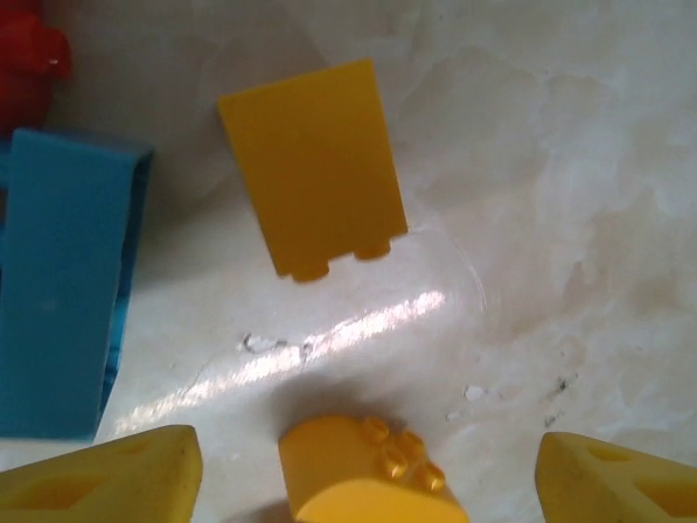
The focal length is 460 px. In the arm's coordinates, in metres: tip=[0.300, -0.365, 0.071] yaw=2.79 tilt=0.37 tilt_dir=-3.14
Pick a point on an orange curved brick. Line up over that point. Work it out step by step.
Orange curved brick: at (374, 502)
Spot straight below the gripper: (308, 340)
Gap right in the picture ≈ 0.011 m
Gap up in the picture ≈ -0.039 m
Picture right, in the arm's axes = (cos(yaw), sin(yaw)) = (cos(2.79), sin(2.79)) = (-0.939, 0.344)
Picture up, in the arm's axes = (-sin(yaw), cos(yaw)) = (-0.344, -0.939)
Move = gap right * picture right + gap up * picture up = 0.011 * (-0.939, 0.344) + (-0.039) * (-0.344, -0.939) = (0.003, 0.040) m
New position = tip + move = (0.300, -0.365) + (0.003, 0.040) = (0.303, -0.325) m
Length of the move = sqrt(0.003^2 + 0.040^2) = 0.040 m
Lined up to begin with (within 0.02 m)? 0.040 >= 0.02, so no
